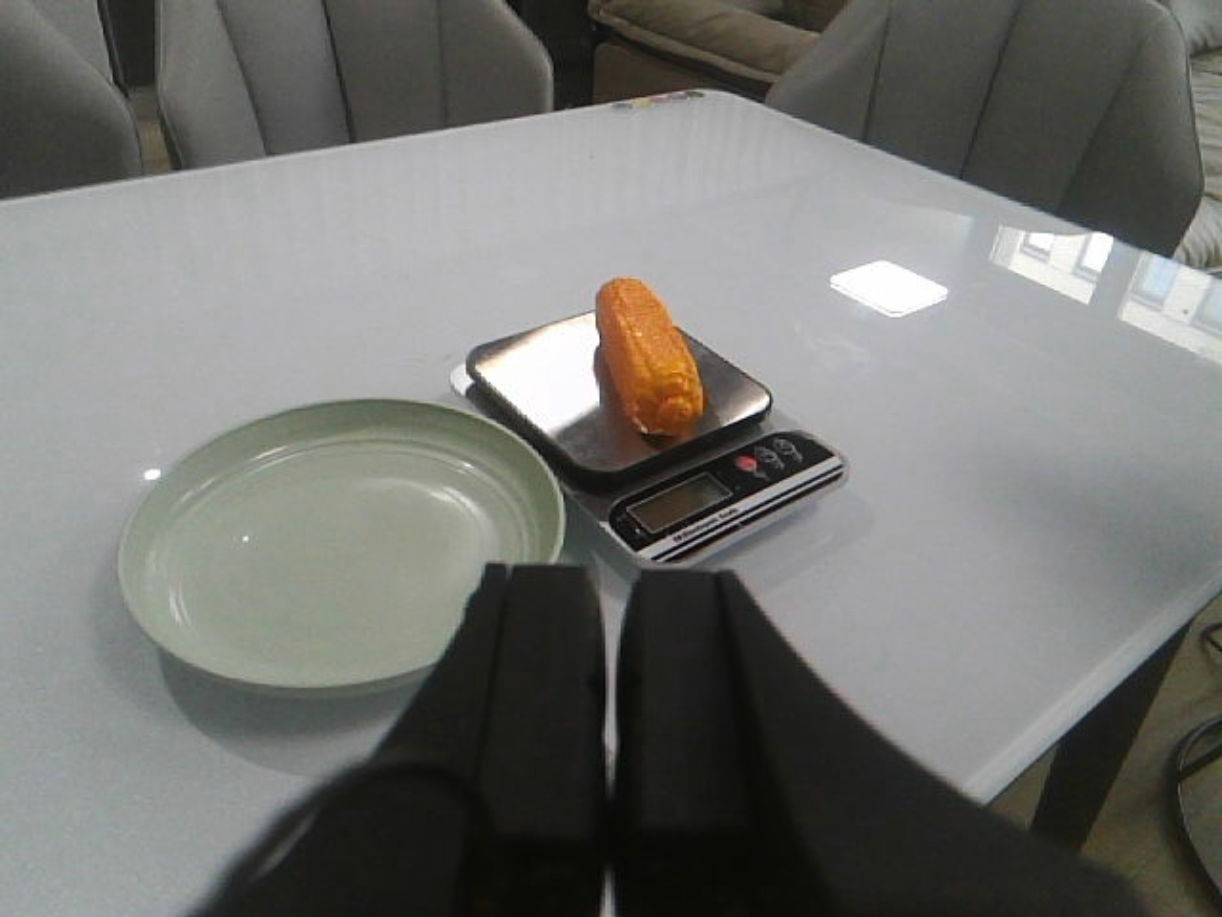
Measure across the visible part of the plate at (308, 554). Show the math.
True size ≈ 19.7 cm
Edges: (121, 545), (560, 545)
Size in the image = 560 − 121 = 439 px
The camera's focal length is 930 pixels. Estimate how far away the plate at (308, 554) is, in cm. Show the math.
Distance from the camera = focal length × true size / size in the image = 930 × 19.7 / 439 = 41.7 cm
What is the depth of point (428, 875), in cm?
6.2
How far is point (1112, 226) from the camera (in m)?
1.055
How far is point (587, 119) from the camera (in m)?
1.064
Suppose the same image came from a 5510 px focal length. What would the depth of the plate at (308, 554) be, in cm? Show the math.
Distance from the camera = focal length × true size / size in the image = 5510 × 19.7 / 439 = 247.3 cm
